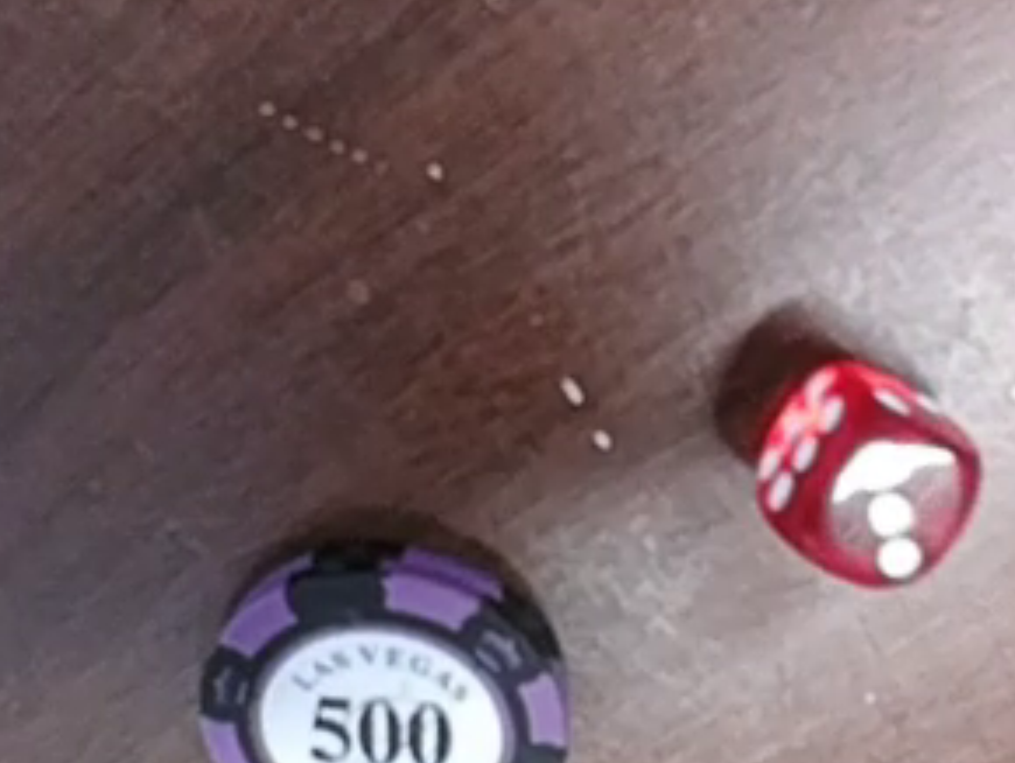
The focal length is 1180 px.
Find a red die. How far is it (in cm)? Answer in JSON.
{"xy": [869, 477], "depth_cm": 10.0}
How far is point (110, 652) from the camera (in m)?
0.126
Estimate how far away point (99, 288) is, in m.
0.108
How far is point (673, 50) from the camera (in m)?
0.100
